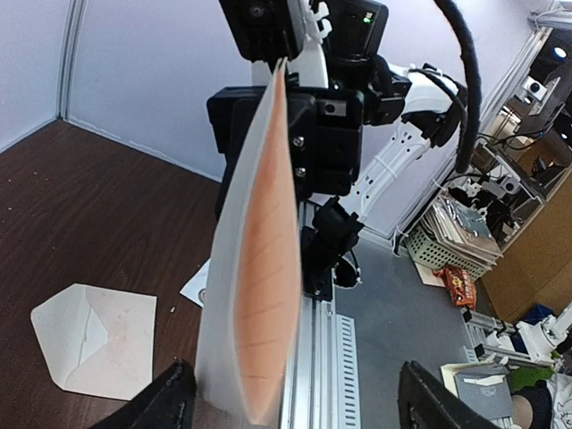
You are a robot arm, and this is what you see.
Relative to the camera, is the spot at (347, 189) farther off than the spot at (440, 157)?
No
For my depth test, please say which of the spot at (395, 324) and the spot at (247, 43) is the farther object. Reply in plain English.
My answer is the spot at (395, 324).
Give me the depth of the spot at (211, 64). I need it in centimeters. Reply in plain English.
Depth: 58.7 cm.
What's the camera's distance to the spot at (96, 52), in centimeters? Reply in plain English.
Around 56.0 cm.
